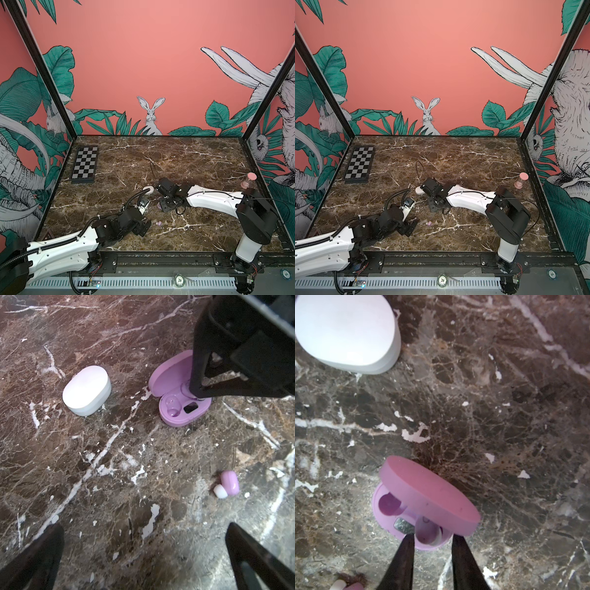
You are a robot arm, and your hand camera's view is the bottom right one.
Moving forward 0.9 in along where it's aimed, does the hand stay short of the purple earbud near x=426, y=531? no
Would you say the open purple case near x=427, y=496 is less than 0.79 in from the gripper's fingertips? no
